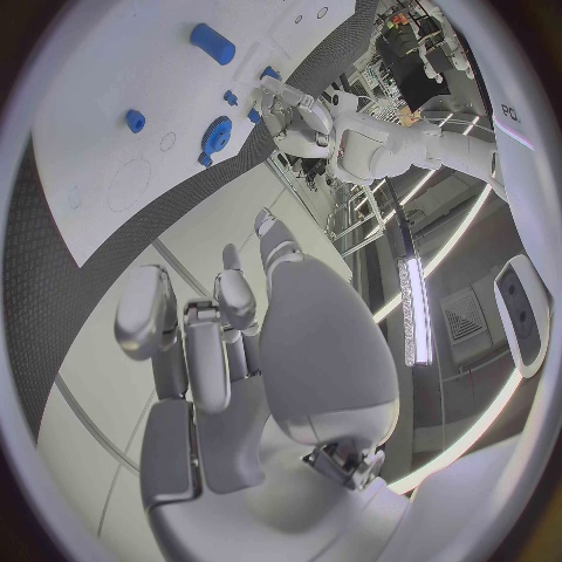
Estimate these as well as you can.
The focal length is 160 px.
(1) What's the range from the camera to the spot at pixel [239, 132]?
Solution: 294 millimetres
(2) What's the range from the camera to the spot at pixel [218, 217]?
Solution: 1080 millimetres
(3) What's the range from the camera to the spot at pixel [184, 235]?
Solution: 919 millimetres
